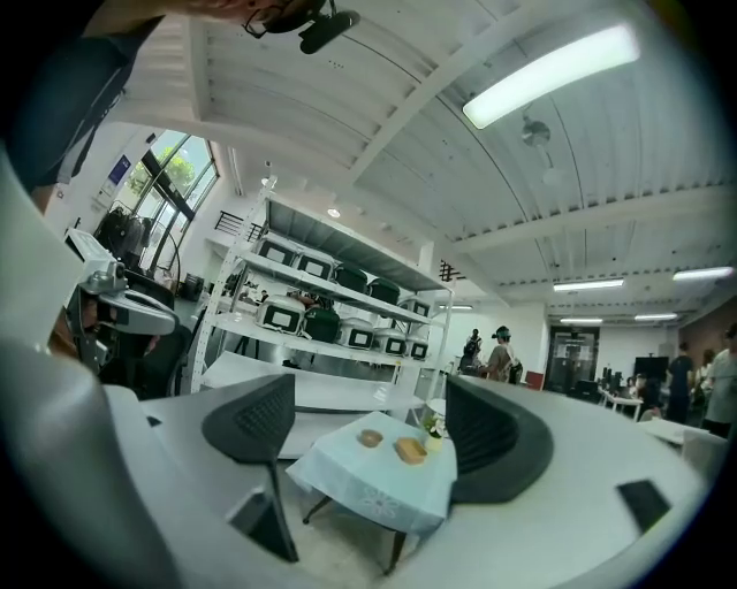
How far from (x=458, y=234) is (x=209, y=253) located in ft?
26.079

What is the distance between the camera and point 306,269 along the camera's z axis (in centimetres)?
118.9

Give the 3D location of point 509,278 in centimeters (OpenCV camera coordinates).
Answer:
(298.5, -26.1, 305.8)

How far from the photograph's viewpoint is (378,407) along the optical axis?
123.8 centimetres

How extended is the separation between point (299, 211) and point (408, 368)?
2.049m

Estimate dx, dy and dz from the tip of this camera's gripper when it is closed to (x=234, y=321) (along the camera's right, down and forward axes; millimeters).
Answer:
(-802, 130, 772)

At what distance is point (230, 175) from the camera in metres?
4.495

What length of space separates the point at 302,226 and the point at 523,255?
3.189 metres

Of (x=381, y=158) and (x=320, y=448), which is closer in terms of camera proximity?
(x=320, y=448)

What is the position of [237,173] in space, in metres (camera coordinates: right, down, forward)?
(-4.420, -4.003, 4.309)

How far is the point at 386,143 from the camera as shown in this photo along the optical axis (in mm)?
1137

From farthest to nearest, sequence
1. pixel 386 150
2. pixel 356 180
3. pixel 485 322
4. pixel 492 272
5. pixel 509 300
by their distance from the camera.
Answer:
pixel 485 322 > pixel 509 300 > pixel 492 272 > pixel 356 180 > pixel 386 150

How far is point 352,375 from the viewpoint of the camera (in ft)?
11.732

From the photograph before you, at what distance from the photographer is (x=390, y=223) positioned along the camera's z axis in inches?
85.03

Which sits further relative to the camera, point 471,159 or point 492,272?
point 492,272

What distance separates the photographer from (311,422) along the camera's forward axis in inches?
52.73

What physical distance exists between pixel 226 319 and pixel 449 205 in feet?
7.985

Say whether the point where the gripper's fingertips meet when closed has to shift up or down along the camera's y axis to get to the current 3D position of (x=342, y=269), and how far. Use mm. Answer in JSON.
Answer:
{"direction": "up", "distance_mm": 219}

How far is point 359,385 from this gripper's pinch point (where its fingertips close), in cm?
176.0

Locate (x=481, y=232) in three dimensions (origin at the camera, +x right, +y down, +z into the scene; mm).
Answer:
(1626, -839, 2150)

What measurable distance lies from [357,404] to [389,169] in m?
2.242

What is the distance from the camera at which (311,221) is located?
115.7 cm

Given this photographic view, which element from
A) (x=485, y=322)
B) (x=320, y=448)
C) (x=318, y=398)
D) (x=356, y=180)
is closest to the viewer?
(x=320, y=448)

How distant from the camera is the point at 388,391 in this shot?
5.420 feet

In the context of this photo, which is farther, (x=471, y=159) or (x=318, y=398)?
(x=471, y=159)

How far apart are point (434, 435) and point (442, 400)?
97.4 cm

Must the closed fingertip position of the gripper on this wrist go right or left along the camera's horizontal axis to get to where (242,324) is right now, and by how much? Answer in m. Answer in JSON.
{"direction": "left", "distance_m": 0.732}
